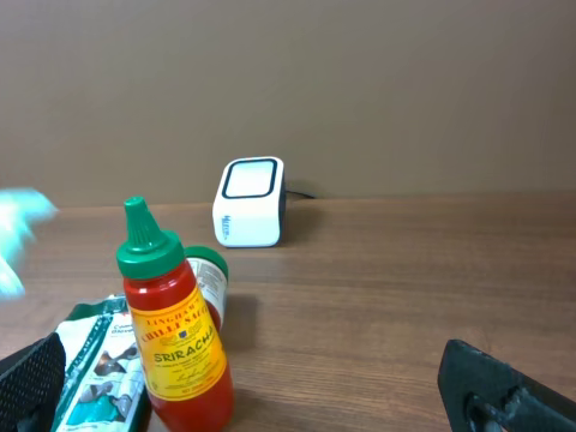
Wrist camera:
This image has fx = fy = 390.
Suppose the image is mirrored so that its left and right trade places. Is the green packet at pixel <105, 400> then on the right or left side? right
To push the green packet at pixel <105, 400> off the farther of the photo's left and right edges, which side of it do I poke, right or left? left
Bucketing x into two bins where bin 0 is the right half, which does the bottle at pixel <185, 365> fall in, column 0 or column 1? column 1
